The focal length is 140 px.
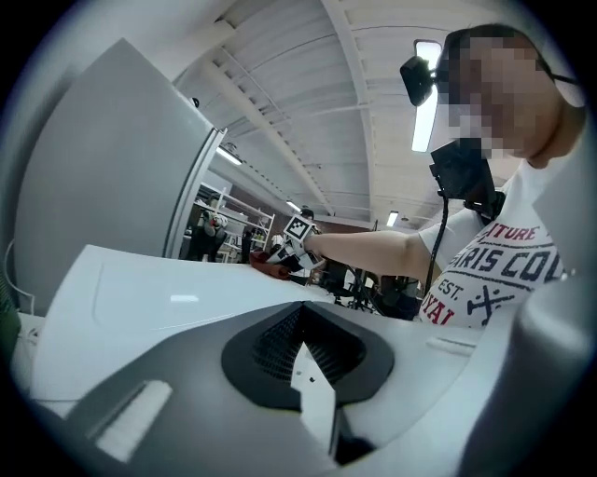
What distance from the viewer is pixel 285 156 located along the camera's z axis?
2517 millimetres

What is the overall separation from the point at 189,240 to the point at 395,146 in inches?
130.05

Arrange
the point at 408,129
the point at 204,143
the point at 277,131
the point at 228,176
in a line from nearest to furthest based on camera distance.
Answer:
the point at 204,143
the point at 408,129
the point at 277,131
the point at 228,176

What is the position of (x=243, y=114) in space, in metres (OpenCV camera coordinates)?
(-0.834, -1.836, 1.640)

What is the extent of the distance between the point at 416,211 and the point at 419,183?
4.694ft

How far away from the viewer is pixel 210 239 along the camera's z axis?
1736 mm

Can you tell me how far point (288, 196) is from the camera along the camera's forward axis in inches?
179.01

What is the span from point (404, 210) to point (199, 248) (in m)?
4.811

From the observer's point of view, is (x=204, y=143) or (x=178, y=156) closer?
(x=178, y=156)

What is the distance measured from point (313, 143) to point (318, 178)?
120.9 cm

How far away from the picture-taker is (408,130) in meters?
1.343

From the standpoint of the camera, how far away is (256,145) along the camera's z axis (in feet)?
8.532

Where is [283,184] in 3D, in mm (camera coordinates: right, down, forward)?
(-509, -1591, 4215)

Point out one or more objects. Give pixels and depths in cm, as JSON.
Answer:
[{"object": "distant cloth", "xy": [271, 270], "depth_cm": 42.6}]

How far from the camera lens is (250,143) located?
256.2cm

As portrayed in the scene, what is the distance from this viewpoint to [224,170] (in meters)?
3.409

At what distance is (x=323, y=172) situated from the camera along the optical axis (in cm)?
309.4

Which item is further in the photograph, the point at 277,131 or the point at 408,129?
the point at 277,131
